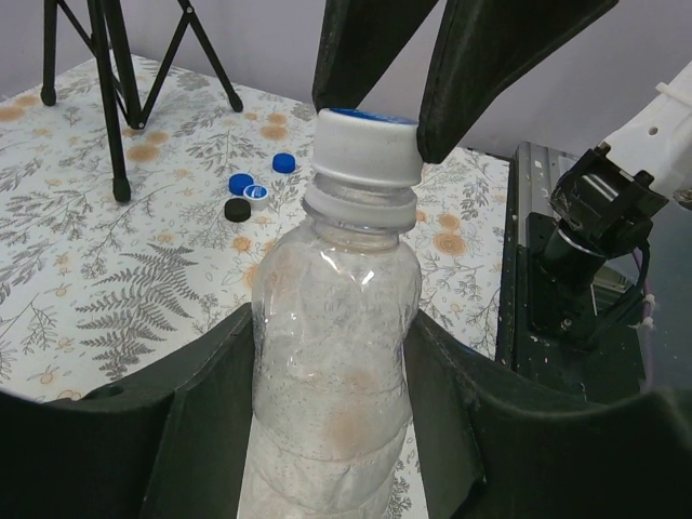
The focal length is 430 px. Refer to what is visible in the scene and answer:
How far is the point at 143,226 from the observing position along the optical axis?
455 mm

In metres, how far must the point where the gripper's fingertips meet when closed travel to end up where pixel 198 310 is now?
0.275

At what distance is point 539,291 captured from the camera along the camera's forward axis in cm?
46.0

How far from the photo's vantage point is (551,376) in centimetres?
39.8

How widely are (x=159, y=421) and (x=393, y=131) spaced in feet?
0.250

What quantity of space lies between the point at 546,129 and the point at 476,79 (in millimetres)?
670

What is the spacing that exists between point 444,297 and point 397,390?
0.335 meters

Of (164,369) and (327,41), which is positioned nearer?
(164,369)

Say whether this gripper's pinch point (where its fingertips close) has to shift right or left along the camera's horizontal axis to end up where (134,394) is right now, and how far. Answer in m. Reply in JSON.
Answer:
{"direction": "left", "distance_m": 0.034}

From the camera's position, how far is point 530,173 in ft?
2.093

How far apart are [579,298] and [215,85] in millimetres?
617

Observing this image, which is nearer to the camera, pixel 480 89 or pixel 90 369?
pixel 480 89

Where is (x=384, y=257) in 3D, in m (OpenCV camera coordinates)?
(0.013, -0.002, 0.114)

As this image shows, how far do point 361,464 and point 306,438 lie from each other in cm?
2.0

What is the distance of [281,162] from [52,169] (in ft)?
0.896

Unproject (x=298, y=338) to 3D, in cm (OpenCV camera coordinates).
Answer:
(-1.1, 2.1, 11.7)

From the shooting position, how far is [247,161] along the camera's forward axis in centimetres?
56.2

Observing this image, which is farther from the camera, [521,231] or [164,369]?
[521,231]

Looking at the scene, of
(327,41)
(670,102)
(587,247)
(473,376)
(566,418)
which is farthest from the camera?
(587,247)

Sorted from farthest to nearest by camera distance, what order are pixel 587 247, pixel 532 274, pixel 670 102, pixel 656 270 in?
pixel 656 270
pixel 532 274
pixel 587 247
pixel 670 102

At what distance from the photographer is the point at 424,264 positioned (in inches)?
18.70

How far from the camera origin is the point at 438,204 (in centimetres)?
55.4

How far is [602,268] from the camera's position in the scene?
505 millimetres

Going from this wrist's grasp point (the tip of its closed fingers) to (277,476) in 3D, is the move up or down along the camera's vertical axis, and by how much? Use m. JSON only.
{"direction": "down", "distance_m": 0.050}

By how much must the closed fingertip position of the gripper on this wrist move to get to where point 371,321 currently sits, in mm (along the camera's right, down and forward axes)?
(11, -2, -34)

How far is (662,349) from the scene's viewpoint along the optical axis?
0.437m

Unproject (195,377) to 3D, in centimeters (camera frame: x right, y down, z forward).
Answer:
(-2.8, 2.3, 8.4)
